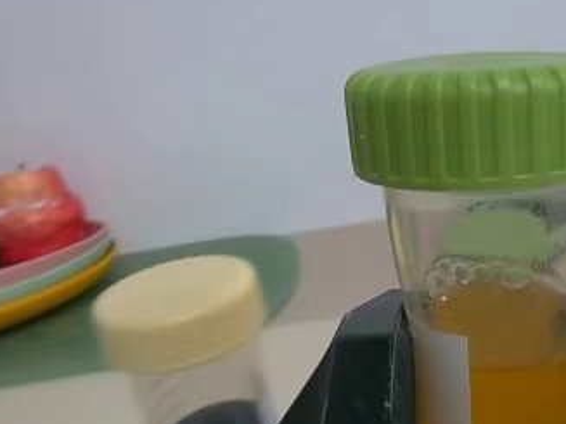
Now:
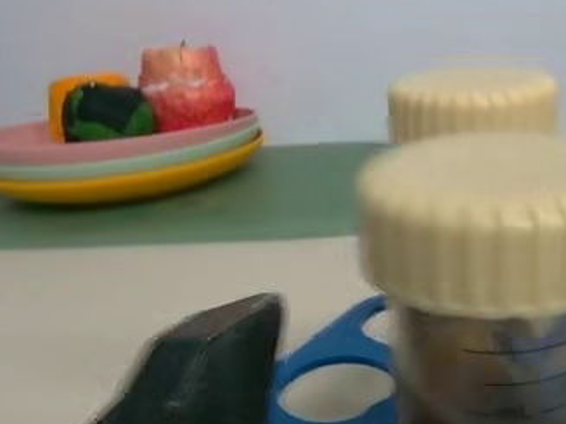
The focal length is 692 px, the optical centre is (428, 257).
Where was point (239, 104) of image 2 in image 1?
[91, 217]
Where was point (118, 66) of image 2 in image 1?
out of view
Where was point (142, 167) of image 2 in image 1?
out of view
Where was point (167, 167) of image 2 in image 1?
[5, 302]
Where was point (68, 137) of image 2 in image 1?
out of view
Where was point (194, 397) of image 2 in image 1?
on the gripper
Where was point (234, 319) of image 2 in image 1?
on the gripper
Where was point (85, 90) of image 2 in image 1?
out of view
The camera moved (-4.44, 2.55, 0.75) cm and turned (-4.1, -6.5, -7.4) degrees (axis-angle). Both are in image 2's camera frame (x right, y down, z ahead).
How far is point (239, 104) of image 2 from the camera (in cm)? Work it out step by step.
Same point in image 1: (91, 217)
Lens distortion: small
Without the rotation = (91, 217) rotated by (4.1, 6.5, 7.4) degrees = (191, 133)
Disparity in x = 191 - 239 = -48 px
Pixels from centre = 191 - 428 = -237 px
Depth = (focal length * move right - pixels from centre * move ahead) / disparity = (692 * (-4.44) - (-237) * 0.75) / (-48) = (-3072.48 - (-177.75)) / (-48) = -2894.73 / (-48) = 60.3 cm
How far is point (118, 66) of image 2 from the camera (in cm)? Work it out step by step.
Same point in image 1: out of view, so can't triangulate
Depth by eye: about 58.6 cm
